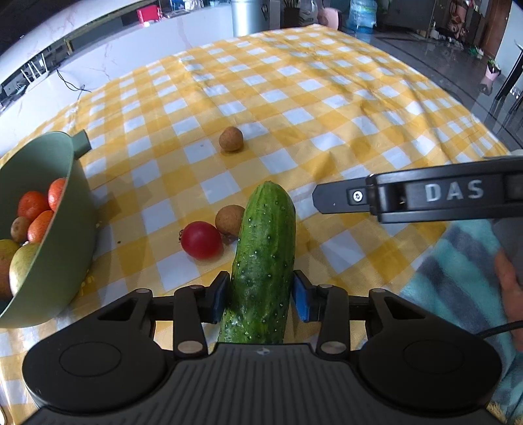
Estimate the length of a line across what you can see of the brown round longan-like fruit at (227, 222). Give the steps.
Real size ≈ 2.4 cm
Edges: (224, 235), (232, 204)
Size in the image = √((232 - 224)² + (235 - 204)²) = 32 px
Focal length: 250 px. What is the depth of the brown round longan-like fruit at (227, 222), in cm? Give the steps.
Distance from the camera = focal length × real size / size in the image = 250 × 2.4 / 32 = 18.8 cm
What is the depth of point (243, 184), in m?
0.223
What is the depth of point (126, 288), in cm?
17.3
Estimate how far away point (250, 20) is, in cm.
115.3
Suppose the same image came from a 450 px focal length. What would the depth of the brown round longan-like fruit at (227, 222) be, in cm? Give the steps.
Distance from the camera = focal length × real size / size in the image = 450 × 2.4 / 32 = 33.8 cm
